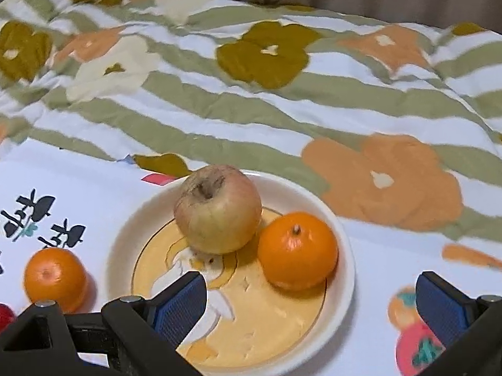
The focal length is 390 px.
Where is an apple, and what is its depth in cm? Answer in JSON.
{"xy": [218, 209], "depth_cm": 28.9}
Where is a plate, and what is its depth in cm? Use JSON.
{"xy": [344, 277], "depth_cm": 29.1}
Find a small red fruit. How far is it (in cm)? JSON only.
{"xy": [0, 317], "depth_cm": 24.1}
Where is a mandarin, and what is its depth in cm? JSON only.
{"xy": [297, 251], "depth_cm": 28.5}
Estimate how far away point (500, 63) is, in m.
0.869
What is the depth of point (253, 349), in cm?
27.0
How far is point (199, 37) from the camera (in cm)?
99.5
